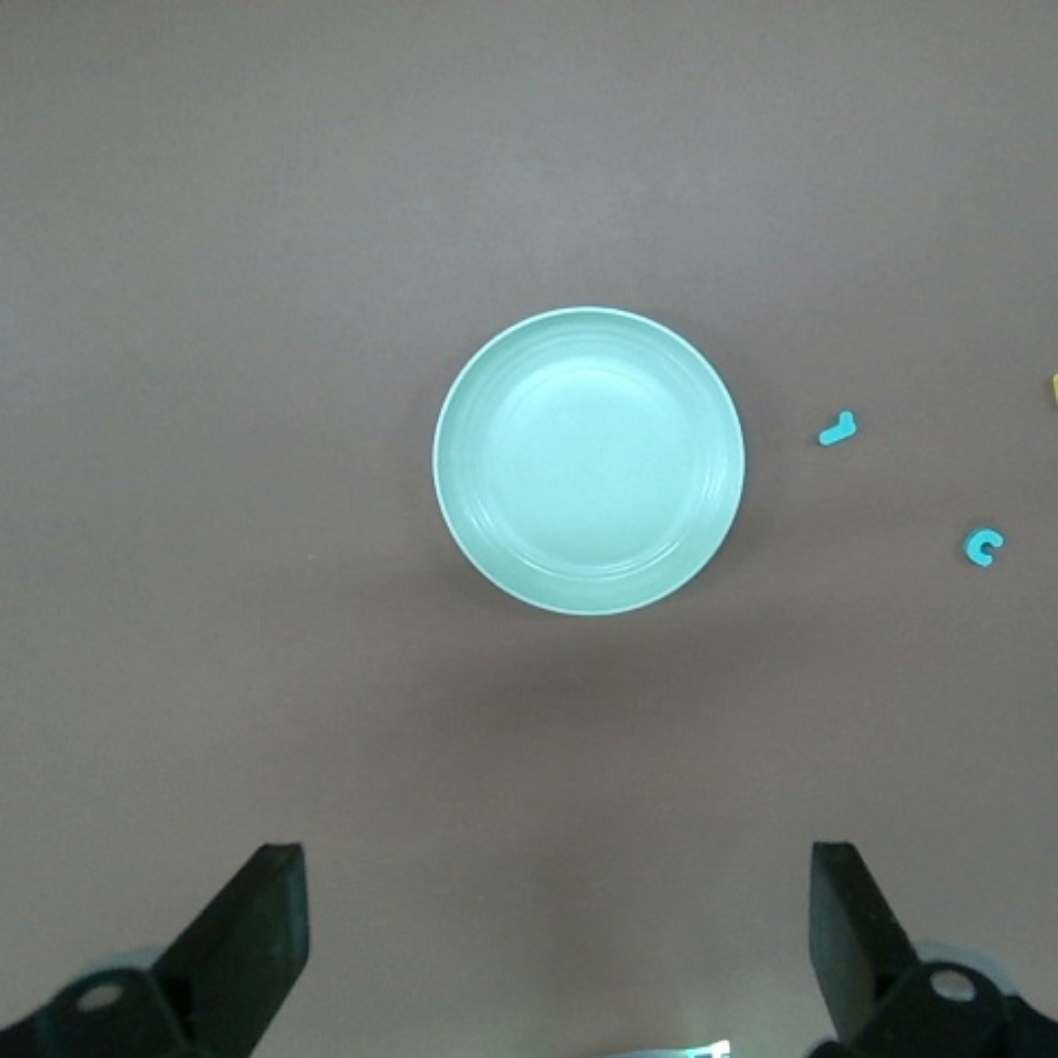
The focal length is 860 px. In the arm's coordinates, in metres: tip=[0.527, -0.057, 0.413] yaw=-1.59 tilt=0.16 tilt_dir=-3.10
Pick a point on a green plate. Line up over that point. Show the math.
Green plate: at (587, 450)
Spot straight below the gripper: (593, 482)
Gap right in the picture: about -0.003 m
Gap up in the picture: about 0.021 m
Picture right, in the arm's axes = (cos(yaw), sin(yaw)) = (cos(-1.59), sin(-1.59)) = (-0.019, -1.000)
Picture up, in the arm's axes = (-sin(yaw), cos(yaw)) = (1.000, -0.019)
Move = gap right * picture right + gap up * picture up = -0.003 * (-0.019, -1.000) + 0.021 * (1.000, -0.019) = (0.021, 0.003) m
Target = tip + move = (0.527, -0.057) + (0.021, 0.003) = (0.548, -0.054) m
Length of the move = sqrt(0.021^2 + 0.003^2) = 0.021 m
Already lined up (within 0.02 m)? 0.021 >= 0.02, so no
